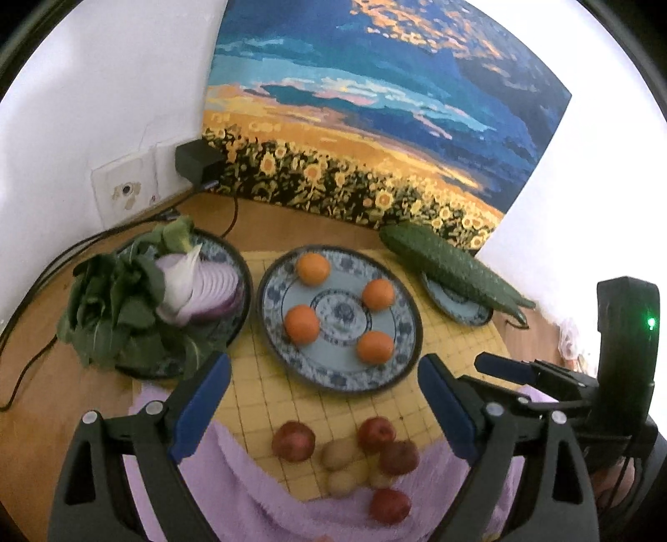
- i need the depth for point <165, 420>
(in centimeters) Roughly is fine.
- About 6 centimeters from the camera.
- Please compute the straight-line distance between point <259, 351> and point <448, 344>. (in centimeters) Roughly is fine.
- Best guess: 23 centimeters.
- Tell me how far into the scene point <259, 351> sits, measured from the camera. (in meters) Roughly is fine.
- 0.22 meters from the camera.
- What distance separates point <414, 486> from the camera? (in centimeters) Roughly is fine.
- Somewhere near 16 centimeters.
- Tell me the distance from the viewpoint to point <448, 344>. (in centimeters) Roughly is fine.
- 29 centimeters from the camera.
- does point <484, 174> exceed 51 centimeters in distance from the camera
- No
